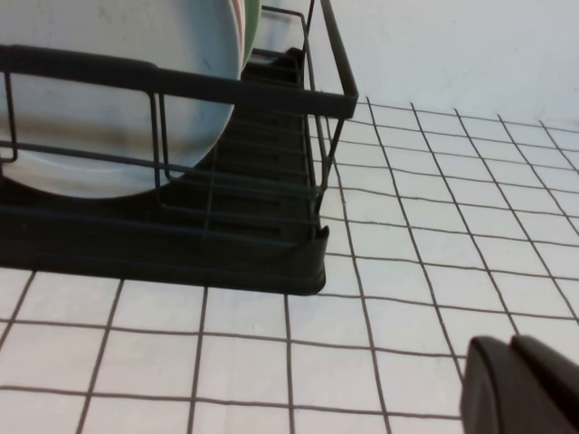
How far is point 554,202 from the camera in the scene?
0.523 m

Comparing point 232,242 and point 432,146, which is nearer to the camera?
point 232,242

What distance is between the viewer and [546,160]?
1.923ft

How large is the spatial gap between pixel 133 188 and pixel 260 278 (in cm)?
10.9

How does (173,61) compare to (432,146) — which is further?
(432,146)

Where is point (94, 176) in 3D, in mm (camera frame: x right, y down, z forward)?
(-129, -32, 378)

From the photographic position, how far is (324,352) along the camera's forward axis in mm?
333

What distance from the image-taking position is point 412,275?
0.404 metres

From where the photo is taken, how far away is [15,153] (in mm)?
353

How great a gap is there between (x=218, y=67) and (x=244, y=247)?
114mm

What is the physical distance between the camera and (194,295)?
13.69 inches

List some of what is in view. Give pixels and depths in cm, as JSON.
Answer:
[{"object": "grey-white plate", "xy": [100, 100], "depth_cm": 35.7}]

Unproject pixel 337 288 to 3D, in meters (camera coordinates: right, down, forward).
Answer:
(0.038, 0.045, 0.378)

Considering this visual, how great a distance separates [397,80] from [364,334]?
36.6 cm

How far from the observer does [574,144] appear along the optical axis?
631mm

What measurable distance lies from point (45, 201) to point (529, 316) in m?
0.342

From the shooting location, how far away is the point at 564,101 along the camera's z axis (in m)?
0.652

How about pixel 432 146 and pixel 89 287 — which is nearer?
pixel 89 287
